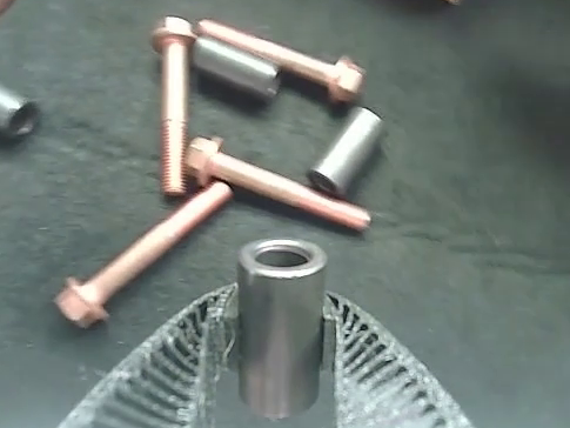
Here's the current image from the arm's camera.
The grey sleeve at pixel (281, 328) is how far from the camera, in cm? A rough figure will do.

11 centimetres

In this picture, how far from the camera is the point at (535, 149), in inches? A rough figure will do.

9 inches

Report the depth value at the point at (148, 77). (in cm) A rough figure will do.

24 centimetres

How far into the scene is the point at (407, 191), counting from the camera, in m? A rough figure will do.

0.22 metres

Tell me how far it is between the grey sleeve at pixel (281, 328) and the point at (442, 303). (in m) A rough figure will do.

0.12 metres

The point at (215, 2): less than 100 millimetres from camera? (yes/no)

No

